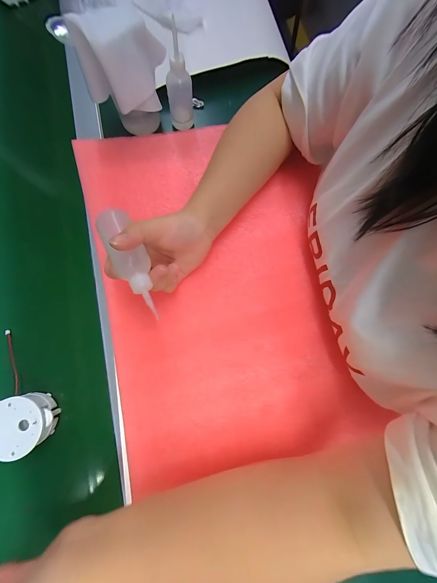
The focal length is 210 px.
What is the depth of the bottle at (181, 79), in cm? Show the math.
Opposite edges: (172, 14), (178, 130)
Physical span ~ 16.0 cm
Span in pixels = sqrt((178 - 172)**2 + (130 - 14)**2) = 116 px
Depth = focal length * physical span / span in pixels = 210 * 16.0 / 116 = 29.0 cm
